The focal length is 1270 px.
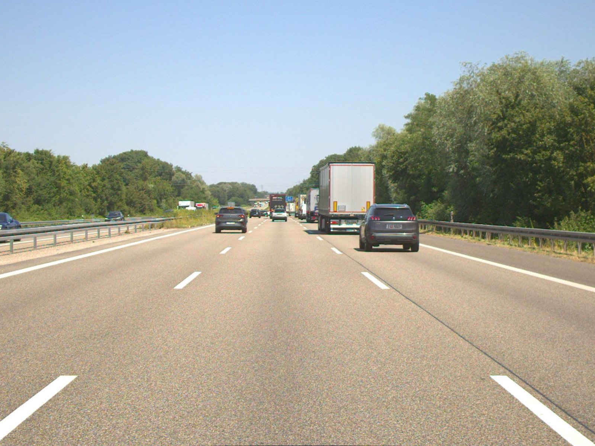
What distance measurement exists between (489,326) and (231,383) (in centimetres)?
596

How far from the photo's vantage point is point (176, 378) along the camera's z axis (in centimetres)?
1118

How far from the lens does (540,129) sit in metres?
63.8

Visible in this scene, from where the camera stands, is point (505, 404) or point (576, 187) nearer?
point (505, 404)

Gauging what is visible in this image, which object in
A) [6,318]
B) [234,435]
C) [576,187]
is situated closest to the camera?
[234,435]

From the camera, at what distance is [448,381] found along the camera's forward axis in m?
11.2

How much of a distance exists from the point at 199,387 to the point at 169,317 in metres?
6.59

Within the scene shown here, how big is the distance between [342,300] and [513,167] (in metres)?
47.4

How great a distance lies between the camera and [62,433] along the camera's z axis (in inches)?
333

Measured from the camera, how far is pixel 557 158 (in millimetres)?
63183

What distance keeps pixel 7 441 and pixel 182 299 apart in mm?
12109

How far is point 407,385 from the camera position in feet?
36.1

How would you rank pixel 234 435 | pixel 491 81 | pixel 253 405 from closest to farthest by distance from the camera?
pixel 234 435
pixel 253 405
pixel 491 81

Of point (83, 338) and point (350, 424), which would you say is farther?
point (83, 338)

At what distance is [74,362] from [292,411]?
336 cm

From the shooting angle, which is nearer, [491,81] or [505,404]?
[505,404]

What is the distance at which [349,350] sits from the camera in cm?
1337

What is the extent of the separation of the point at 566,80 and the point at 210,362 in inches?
2414

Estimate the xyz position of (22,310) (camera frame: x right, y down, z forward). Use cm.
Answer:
(-388, 123, 1796)

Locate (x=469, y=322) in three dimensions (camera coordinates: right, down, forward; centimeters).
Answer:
(226, 130, 1680)

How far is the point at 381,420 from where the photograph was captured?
908 cm

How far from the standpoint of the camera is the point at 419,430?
8.76m

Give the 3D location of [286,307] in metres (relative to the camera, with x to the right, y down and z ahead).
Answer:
(-0.16, 1.24, 18.76)
